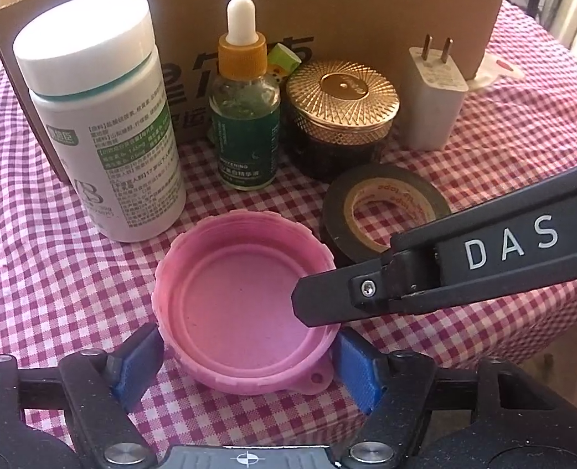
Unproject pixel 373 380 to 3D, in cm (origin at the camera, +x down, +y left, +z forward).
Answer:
(3.6, -2.2, 9.8)

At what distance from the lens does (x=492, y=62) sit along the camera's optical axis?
0.995 ft

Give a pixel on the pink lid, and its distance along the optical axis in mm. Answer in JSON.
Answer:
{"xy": [245, 307], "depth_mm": 144}

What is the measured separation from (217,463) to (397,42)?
23.3cm

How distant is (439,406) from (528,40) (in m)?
0.413

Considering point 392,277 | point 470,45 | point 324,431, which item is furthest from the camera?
point 470,45

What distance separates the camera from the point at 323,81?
0.636ft

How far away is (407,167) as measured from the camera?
8.66 inches

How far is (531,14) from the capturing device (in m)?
1.036

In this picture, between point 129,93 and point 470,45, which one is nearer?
point 129,93

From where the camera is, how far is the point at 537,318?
178 millimetres

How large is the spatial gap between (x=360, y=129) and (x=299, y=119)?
2.9cm

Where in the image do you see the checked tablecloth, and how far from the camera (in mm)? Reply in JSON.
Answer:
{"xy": [26, 269], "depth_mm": 172}

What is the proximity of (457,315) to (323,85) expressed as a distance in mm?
124

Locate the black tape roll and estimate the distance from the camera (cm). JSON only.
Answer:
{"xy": [384, 211], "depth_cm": 19.9}

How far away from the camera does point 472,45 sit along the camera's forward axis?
9.77 inches

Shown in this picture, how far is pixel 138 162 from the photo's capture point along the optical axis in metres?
0.149

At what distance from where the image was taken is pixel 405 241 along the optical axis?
0.103m

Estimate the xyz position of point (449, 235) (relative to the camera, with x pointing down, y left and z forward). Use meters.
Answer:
(0.000, -0.039, 0.094)

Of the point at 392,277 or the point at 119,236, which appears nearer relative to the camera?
the point at 392,277
